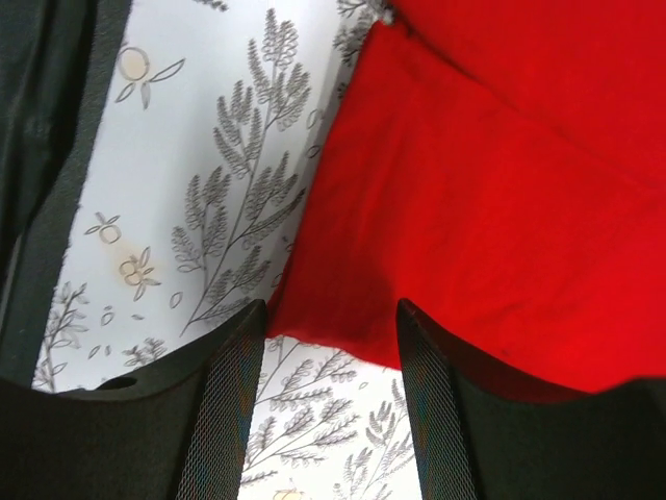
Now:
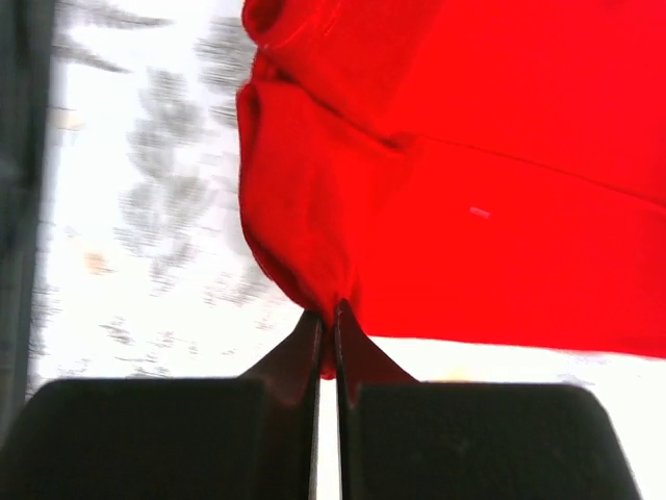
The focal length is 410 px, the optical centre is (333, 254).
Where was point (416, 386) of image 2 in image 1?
on the gripper
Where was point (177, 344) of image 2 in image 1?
hidden
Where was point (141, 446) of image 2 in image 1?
on the gripper
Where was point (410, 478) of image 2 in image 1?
on the gripper
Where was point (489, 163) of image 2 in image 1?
[640, 211]
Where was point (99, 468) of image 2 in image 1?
on the gripper
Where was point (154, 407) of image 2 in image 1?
on the gripper
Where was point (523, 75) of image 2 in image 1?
out of view
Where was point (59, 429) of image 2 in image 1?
on the gripper
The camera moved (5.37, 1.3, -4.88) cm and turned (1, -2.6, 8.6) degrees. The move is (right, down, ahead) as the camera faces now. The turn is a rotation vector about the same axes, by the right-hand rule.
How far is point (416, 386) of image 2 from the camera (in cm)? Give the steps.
In image 1: it moves with the camera, so can't triangulate
Depth by eye ≈ 3.3 cm
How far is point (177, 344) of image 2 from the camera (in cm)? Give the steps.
In image 1: hidden, so can't triangulate
Depth by eye ≈ 21.0 cm
